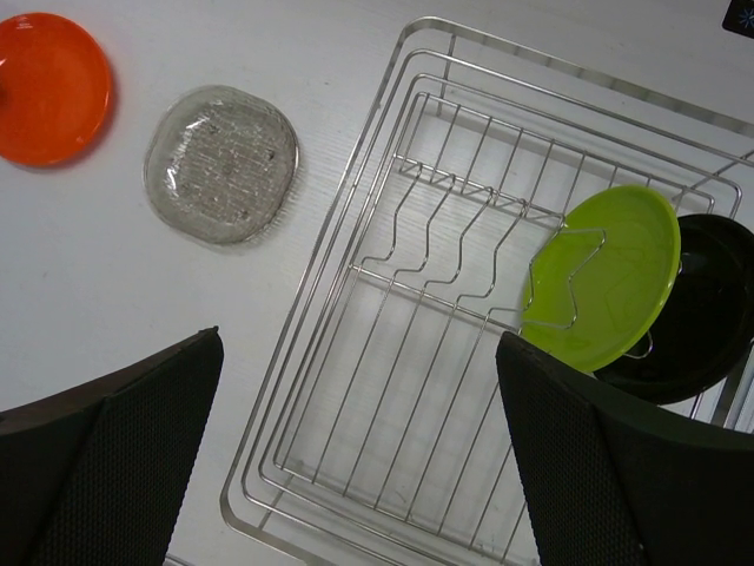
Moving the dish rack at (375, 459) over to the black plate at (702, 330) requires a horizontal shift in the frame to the right.
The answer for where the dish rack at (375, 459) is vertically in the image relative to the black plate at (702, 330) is down.
